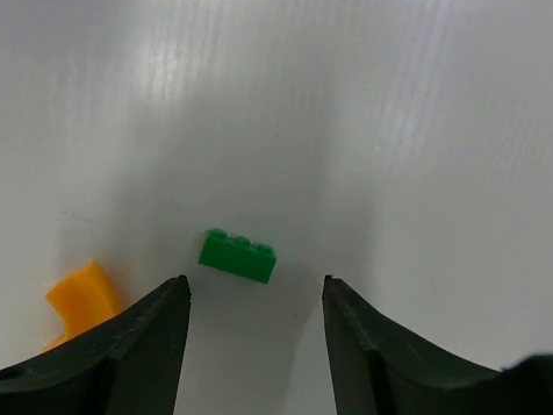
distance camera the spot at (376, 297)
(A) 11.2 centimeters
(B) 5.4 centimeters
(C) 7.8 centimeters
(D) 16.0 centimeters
D
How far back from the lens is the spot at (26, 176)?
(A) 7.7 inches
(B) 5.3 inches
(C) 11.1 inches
B
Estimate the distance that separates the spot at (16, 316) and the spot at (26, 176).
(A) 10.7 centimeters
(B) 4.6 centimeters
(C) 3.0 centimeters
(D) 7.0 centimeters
B
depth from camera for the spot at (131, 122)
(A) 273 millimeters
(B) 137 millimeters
B
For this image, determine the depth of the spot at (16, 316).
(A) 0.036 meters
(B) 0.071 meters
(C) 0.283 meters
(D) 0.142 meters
D
